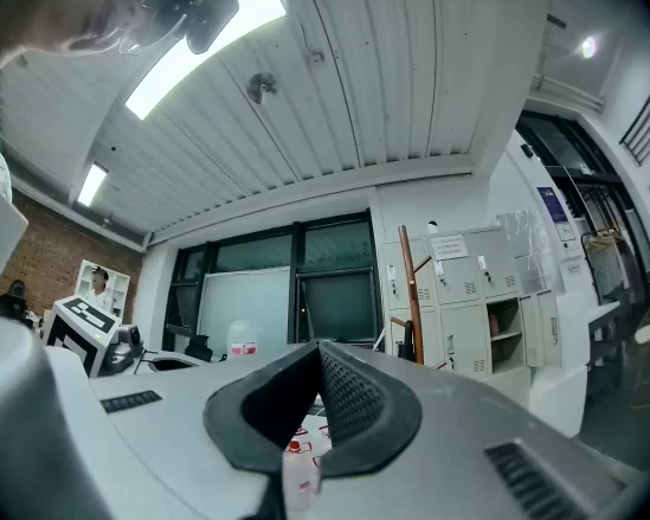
Input: Check which of the spot at pixel (311,288) and the coat stand at pixel (412,296) is farther from the camera.
Output: the spot at pixel (311,288)
Input: the spot at pixel (258,290) or the spot at pixel (468,294) nearer to camera
Output: the spot at pixel (468,294)
Input: Where along the depth axis is the spot at pixel (194,312), counting from the camera?
Output: 2.3 m
Input: Work out how far the spot at pixel (354,226) is from the camera's viewpoint.
Output: 2.2 m
Input: For this image, determine the depth of the spot at pixel (325,141).
Output: 1.5 m
Input: The spot at pixel (193,196) — depth?
Output: 2.1 m
